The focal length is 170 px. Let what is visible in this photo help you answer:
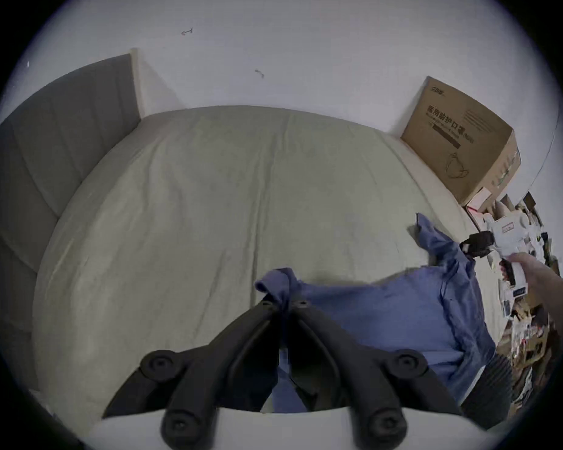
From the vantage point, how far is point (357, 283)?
237mm

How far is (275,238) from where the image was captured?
10.37 inches

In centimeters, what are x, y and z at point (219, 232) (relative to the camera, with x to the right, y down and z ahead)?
(-9.5, 1.1, 25.5)

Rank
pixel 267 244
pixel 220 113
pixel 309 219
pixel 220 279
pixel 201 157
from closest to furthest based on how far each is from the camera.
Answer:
pixel 220 279 < pixel 267 244 < pixel 309 219 < pixel 201 157 < pixel 220 113

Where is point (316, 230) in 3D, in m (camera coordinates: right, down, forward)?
(0.059, 0.010, 0.285)

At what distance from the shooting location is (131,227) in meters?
0.228

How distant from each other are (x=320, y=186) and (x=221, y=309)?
0.298 metres

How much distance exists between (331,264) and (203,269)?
18.4 cm

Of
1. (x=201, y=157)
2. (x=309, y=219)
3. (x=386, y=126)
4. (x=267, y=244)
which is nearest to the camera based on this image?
(x=267, y=244)

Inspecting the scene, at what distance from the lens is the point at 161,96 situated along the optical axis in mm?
534

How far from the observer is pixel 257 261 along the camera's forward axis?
0.776 ft

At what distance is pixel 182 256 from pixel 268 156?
298 millimetres

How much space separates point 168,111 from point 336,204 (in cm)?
87.8

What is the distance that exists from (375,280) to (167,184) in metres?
0.425

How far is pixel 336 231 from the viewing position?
290 millimetres

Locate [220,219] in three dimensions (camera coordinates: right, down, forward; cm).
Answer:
(-9.9, -0.9, 26.9)

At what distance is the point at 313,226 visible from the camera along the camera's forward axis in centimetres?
29.0

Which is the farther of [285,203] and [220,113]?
[220,113]

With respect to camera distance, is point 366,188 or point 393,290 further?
point 366,188

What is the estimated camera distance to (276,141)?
0.460 metres

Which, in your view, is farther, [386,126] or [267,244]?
[386,126]

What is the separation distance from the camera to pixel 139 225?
0.234 m

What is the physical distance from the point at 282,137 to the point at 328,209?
0.303 m
